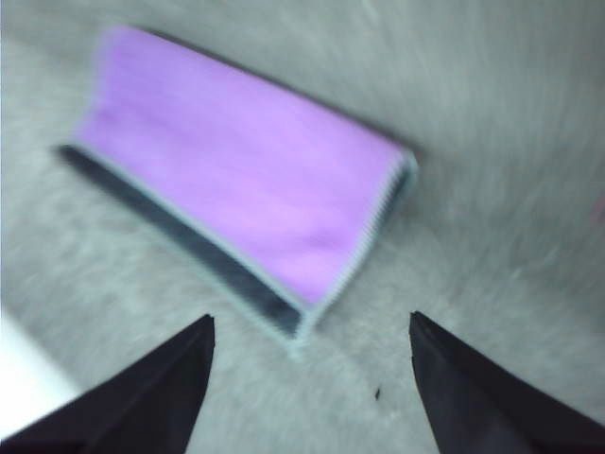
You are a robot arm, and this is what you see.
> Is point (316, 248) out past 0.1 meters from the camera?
Yes
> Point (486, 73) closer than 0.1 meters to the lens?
No
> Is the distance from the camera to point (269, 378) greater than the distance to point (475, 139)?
Yes
